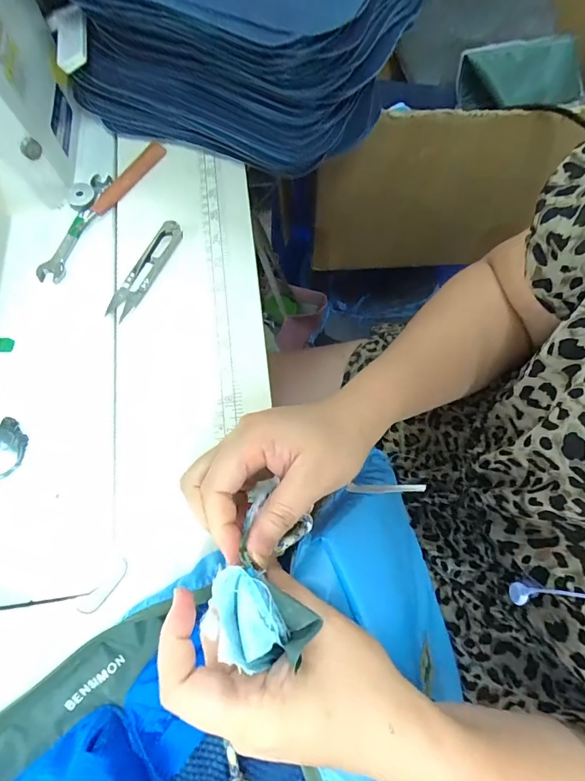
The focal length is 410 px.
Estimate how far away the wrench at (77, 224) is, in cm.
37.0
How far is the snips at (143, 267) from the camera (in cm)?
35.7
